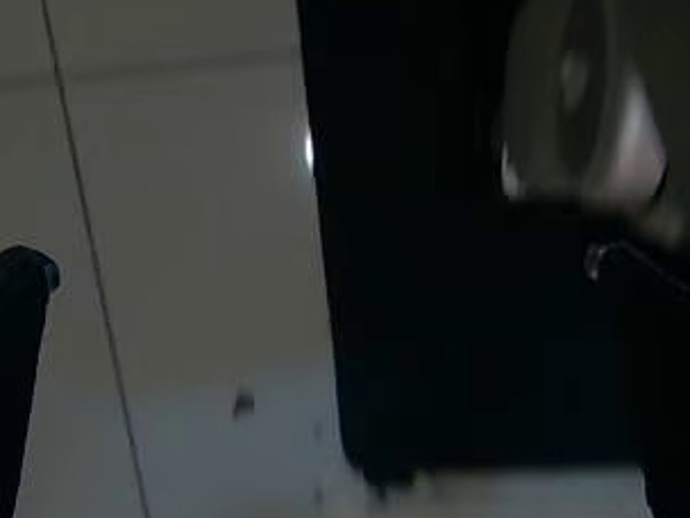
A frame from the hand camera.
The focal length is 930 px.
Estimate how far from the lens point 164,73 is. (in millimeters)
About 593 millimeters
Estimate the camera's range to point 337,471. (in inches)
About 27.8 inches
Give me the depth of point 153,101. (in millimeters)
About 601 millimeters
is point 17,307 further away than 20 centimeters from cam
No
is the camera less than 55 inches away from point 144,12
Yes
